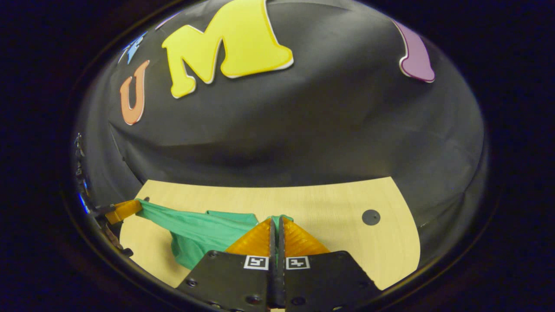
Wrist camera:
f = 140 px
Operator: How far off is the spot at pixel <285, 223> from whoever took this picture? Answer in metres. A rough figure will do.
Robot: 0.13 metres
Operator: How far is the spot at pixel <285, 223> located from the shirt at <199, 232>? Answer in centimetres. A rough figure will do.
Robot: 30 centimetres
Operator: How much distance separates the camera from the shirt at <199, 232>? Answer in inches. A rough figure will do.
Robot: 11 inches
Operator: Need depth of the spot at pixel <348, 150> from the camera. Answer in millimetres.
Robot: 315 millimetres
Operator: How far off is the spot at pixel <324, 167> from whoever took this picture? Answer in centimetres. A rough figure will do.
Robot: 37 centimetres
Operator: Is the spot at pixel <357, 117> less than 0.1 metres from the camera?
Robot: nope
